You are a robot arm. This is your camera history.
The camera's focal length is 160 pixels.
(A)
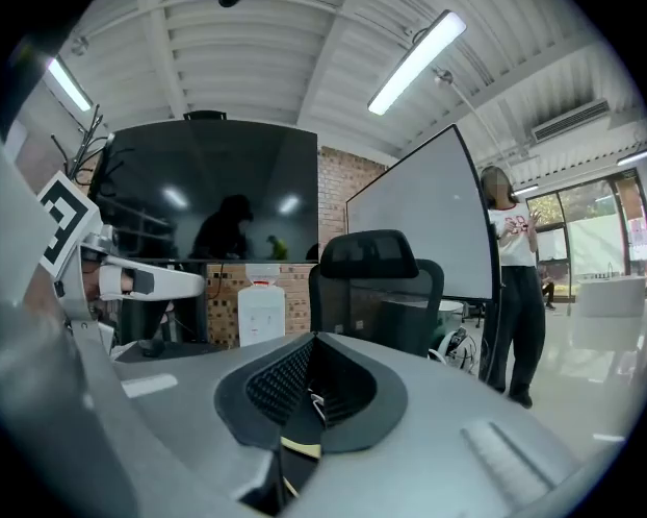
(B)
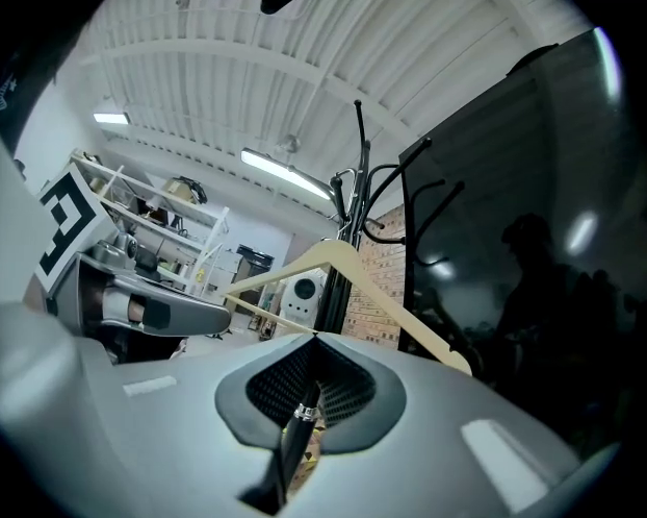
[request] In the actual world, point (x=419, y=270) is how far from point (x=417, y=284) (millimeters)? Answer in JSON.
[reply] {"answer_mm": 25}
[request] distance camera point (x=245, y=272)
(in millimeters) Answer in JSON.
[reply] {"answer_mm": 3114}
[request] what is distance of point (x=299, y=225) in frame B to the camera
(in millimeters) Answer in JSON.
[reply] {"answer_mm": 2541}
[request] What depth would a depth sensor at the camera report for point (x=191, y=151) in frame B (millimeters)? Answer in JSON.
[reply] {"answer_mm": 1660}
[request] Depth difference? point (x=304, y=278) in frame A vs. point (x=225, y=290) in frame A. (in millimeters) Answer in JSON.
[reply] {"answer_mm": 264}
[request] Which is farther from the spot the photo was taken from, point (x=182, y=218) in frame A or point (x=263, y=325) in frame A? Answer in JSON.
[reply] {"answer": "point (x=263, y=325) in frame A"}
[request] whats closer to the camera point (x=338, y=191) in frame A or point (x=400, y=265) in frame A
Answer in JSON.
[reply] {"answer": "point (x=400, y=265) in frame A"}
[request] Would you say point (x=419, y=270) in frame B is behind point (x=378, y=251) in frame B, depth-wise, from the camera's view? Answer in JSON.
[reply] {"answer": false}
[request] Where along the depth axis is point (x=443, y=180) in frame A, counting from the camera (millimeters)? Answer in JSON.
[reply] {"answer_mm": 641}
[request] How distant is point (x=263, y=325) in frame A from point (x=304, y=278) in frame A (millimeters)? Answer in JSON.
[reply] {"answer_mm": 598}
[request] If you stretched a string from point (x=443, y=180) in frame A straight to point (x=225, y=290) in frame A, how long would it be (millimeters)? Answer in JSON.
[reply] {"answer_mm": 1640}
